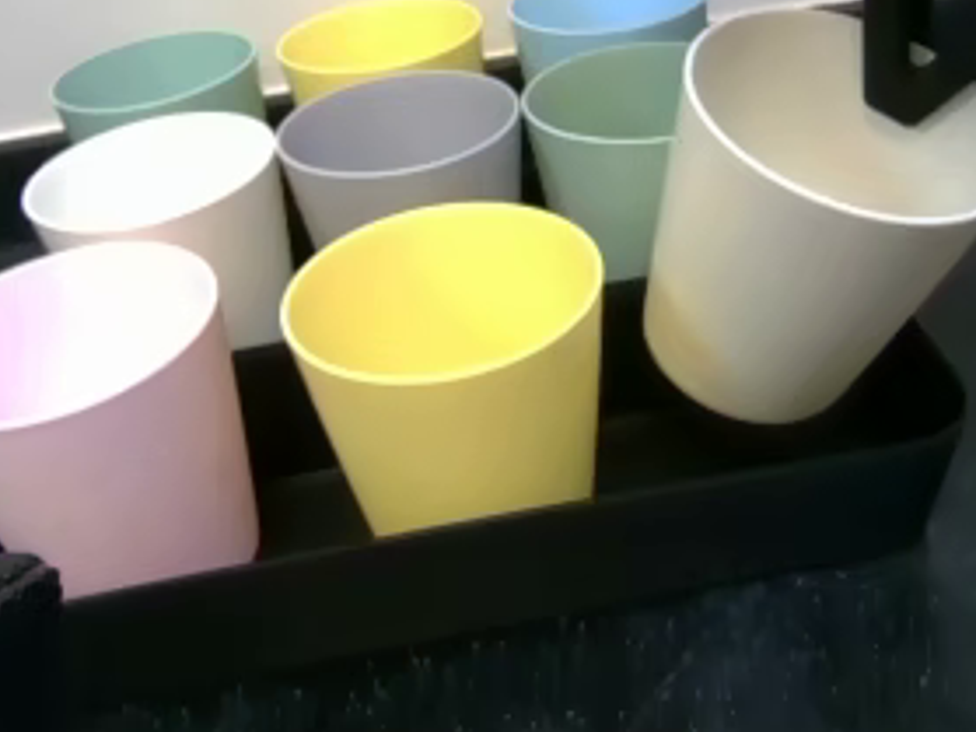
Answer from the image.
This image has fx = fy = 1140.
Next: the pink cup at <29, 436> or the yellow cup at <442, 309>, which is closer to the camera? The pink cup is closer to the camera.
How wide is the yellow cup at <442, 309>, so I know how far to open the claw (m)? The yellow cup at <442, 309>: about 0.068 m.
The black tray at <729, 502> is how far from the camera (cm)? That's 28.2 cm.
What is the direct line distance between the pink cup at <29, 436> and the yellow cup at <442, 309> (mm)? Best guess: 114 mm.
